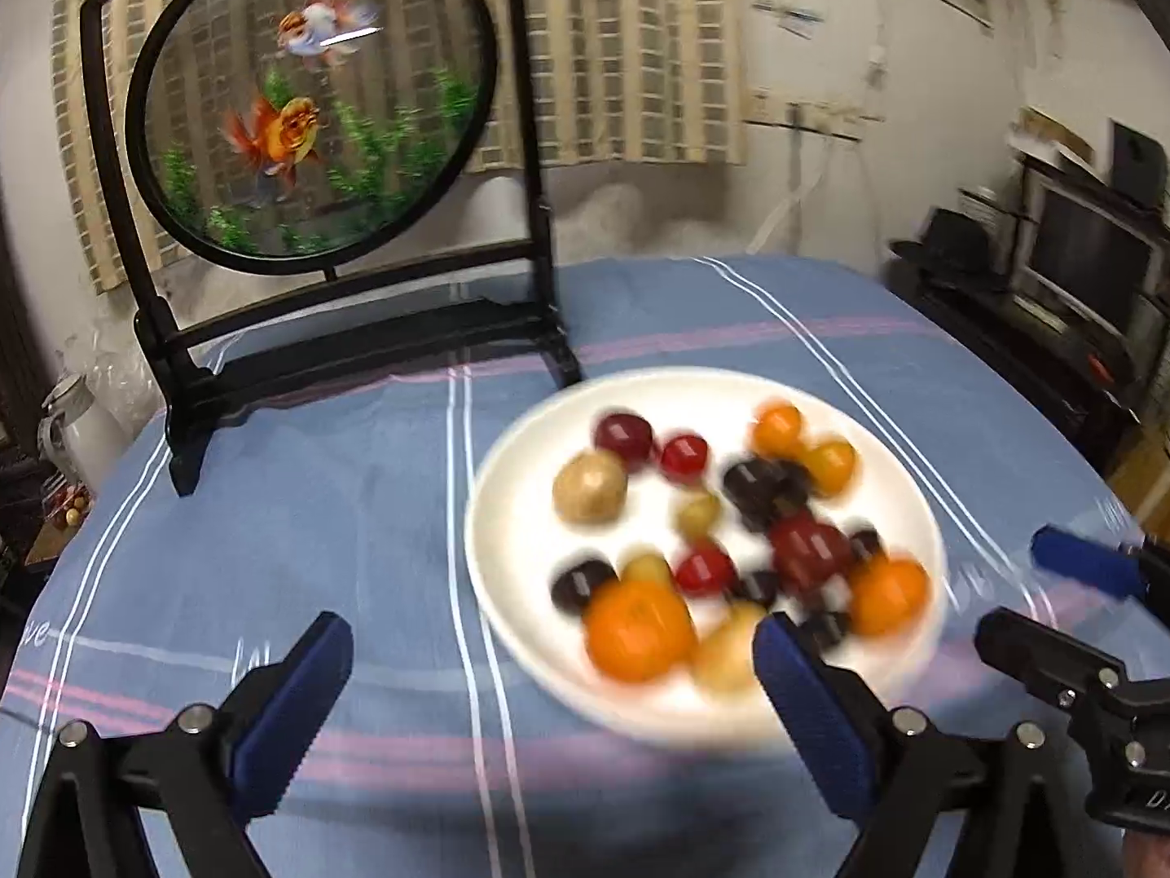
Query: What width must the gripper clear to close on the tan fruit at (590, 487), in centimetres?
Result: about 3.9 cm
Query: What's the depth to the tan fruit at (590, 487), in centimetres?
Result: about 25.7 cm
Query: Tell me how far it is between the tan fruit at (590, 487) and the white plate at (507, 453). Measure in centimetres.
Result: about 5.6 cm
